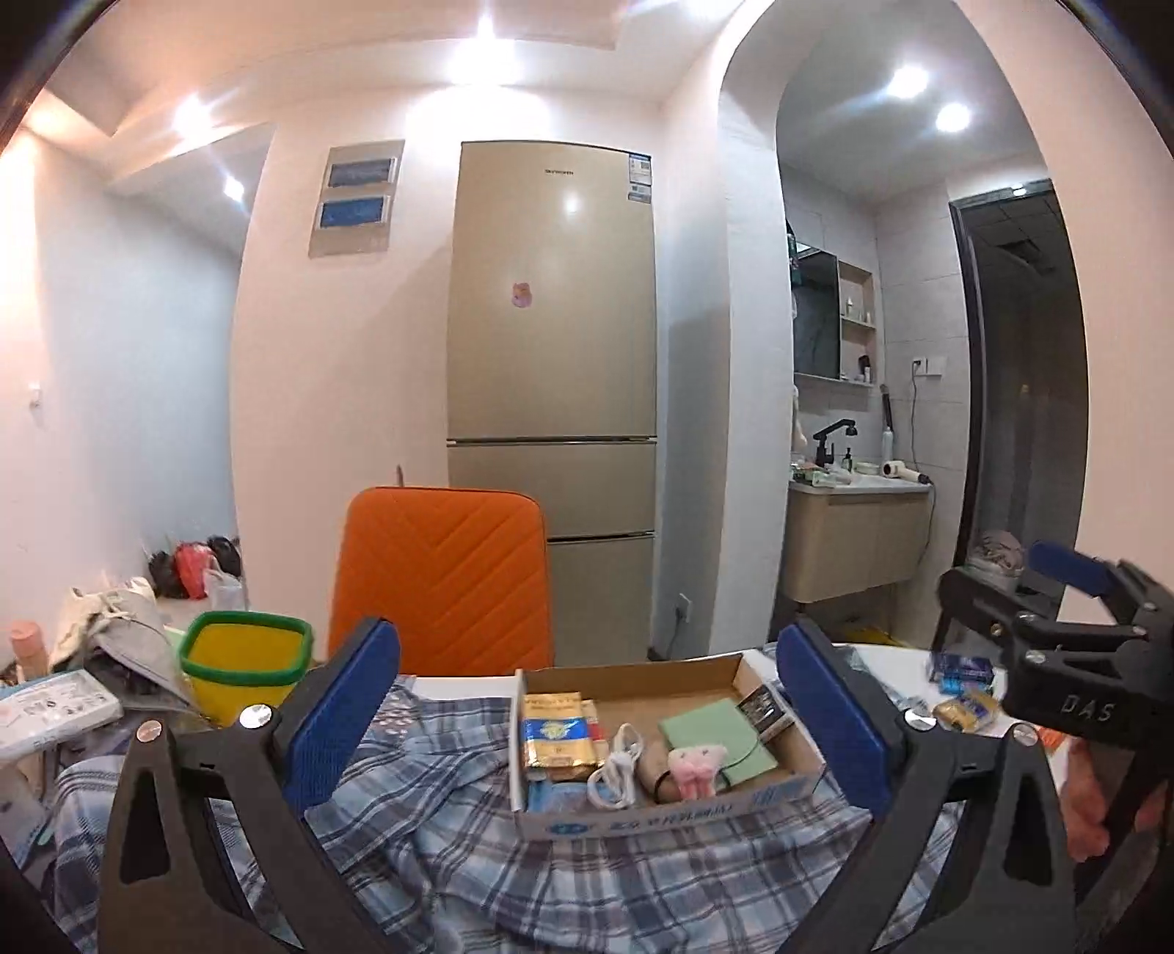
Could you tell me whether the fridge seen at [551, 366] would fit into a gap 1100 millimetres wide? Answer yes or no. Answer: Yes.
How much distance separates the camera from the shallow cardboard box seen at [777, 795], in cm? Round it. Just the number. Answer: 26
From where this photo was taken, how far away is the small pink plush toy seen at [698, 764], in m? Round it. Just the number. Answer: 0.28
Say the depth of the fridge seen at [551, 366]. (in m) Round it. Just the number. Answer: 1.04
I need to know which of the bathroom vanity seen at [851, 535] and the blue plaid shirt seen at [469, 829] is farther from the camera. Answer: bathroom vanity
